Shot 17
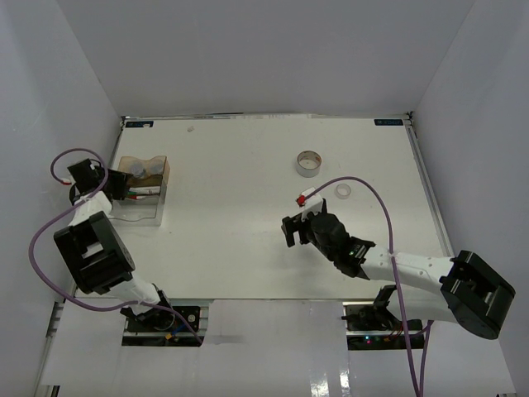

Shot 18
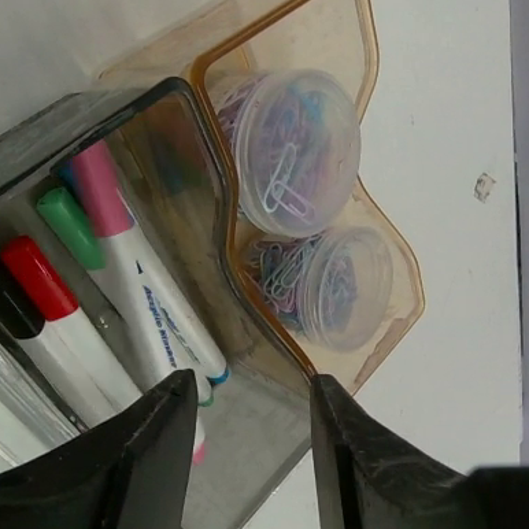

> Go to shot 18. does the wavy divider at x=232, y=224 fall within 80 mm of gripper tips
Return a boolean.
True
